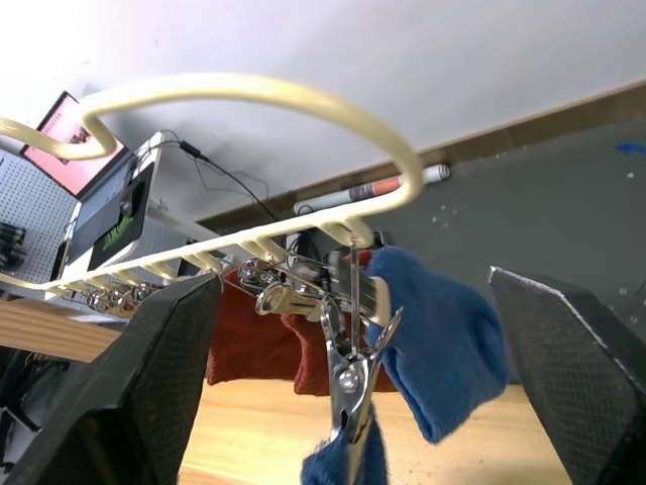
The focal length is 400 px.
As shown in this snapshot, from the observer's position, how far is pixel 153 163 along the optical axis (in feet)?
3.465

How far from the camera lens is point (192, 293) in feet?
0.277

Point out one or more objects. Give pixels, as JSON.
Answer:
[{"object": "end clip", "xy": [349, 376]}]

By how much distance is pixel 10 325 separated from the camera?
1.430 feet

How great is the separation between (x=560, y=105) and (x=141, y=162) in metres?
1.148

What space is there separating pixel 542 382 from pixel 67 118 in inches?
54.13

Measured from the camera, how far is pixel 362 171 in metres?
1.352

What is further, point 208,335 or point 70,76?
point 70,76

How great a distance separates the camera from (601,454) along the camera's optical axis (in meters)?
0.065

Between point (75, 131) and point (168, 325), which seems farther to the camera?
point (75, 131)

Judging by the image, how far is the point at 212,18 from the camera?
0.898 meters

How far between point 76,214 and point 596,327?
5.131ft

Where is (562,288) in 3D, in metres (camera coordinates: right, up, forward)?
(0.050, -0.010, 0.080)

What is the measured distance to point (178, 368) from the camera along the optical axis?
74 millimetres

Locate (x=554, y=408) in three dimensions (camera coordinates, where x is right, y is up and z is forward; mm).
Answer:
(46, -33, 77)

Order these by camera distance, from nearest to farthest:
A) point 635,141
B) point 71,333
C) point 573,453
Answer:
point 573,453 → point 71,333 → point 635,141

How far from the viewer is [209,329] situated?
95mm

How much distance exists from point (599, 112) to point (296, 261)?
114.4 cm
